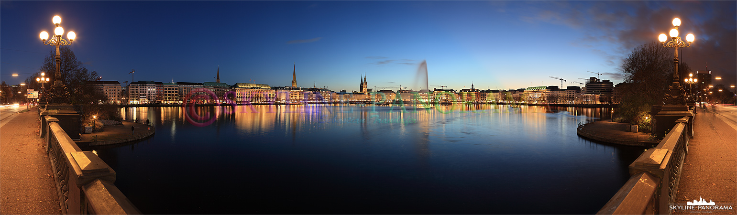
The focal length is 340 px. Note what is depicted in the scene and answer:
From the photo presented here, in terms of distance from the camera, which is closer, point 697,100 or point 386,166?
point 386,166

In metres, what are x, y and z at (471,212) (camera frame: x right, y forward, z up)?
(3.80, 12.66, -3.88)

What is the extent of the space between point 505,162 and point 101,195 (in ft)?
69.3

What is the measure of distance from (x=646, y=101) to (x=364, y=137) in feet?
98.8

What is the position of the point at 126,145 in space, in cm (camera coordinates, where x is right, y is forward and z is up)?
(-1940, 2762, -302)

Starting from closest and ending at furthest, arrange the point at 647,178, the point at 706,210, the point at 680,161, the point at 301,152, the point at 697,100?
1. the point at 647,178
2. the point at 706,210
3. the point at 680,161
4. the point at 301,152
5. the point at 697,100

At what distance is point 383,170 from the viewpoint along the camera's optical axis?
769 inches

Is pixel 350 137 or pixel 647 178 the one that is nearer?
pixel 647 178

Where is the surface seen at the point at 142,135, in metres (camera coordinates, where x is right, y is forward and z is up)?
(-20.67, 31.42, -2.60)

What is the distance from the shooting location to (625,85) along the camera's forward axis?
47.2m

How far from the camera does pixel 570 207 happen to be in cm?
1312

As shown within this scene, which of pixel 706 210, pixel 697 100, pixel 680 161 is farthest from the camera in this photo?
pixel 697 100

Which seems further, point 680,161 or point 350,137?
point 350,137

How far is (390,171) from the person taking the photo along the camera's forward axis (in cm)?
1927

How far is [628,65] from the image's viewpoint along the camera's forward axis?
4584cm

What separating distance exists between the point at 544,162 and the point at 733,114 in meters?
38.3

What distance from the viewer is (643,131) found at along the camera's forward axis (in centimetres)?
3125

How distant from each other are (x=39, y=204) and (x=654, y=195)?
45.0 feet

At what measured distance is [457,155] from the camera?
24594 mm

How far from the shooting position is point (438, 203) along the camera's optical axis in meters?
13.6

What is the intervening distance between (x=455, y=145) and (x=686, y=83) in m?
23.2

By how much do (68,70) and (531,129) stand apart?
57767 mm

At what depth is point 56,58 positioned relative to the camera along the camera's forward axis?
1573 centimetres
